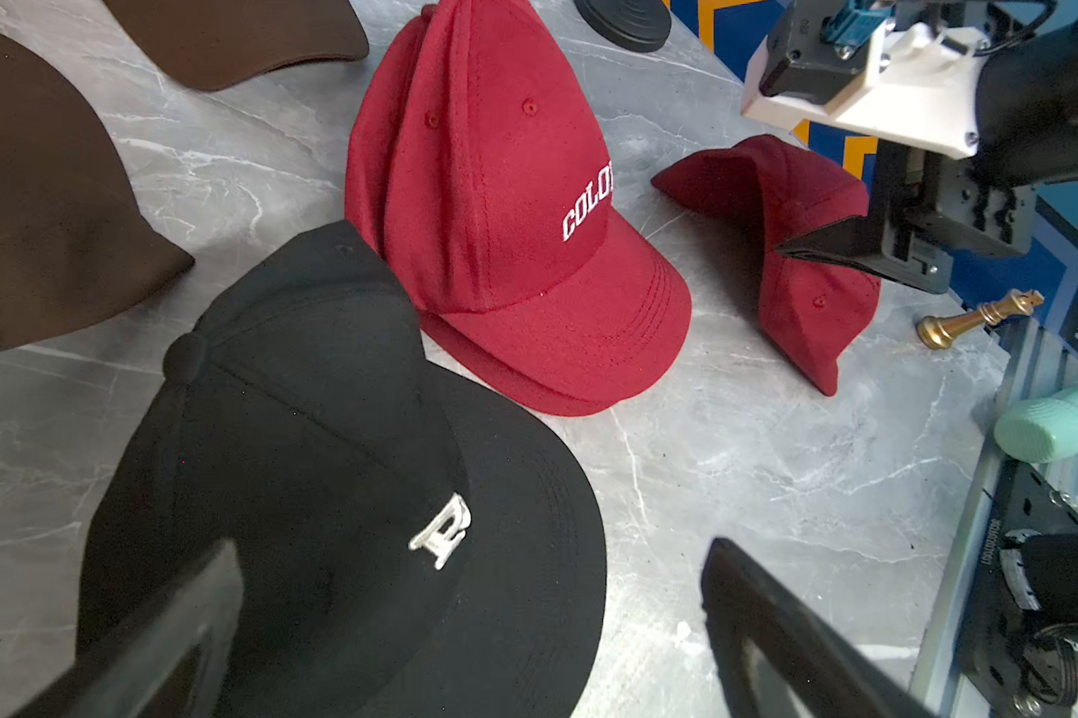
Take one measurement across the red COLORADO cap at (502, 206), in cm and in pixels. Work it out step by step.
Real size ≈ 22.6 cm
Opposite edges: (393, 43), (630, 396)
Size in the image = √((630 - 393)² + (396 - 43)²) = 425 px
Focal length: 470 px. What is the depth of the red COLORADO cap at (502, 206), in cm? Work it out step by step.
Depth = focal length × real size / size in the image = 470 × 22.6 / 425 = 25.0 cm
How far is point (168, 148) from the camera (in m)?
0.294
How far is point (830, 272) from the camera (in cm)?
32.8
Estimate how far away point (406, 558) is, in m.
0.176
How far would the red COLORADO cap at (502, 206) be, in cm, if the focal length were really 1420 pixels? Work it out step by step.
Depth = focal length × real size / size in the image = 1420 × 22.6 / 425 = 75.5 cm
